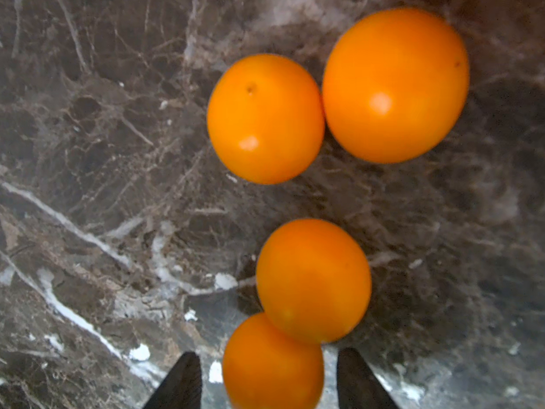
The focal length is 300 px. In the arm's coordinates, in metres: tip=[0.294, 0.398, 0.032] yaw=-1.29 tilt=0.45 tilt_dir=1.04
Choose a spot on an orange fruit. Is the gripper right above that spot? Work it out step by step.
Orange fruit: pixel (398, 65)
Where the gripper would land: (270, 367)
Offset right in the picture ≈ 0.032 m
Offset up in the picture ≈ 0.081 m
Picture right, in the arm's axes = (cos(yaw), sin(yaw)) = (cos(-1.29), sin(-1.29)) = (0.277, -0.961)
Picture up, in the arm's axes = (-sin(yaw), cos(yaw)) = (0.961, 0.277)
Move = offset right × picture right + offset up × picture up = 0.032 × (0.277, -0.961) + 0.081 × (0.961, 0.277) = (0.087, -0.008) m
New position = tip + move = (0.294, 0.398) + (0.087, -0.008) = (0.381, 0.390) m
Distance to move = √(0.087² + (-0.008)²) = 0.087 m
Lined up (within 0.02 m)? 0.087 ≥ 0.02, so no
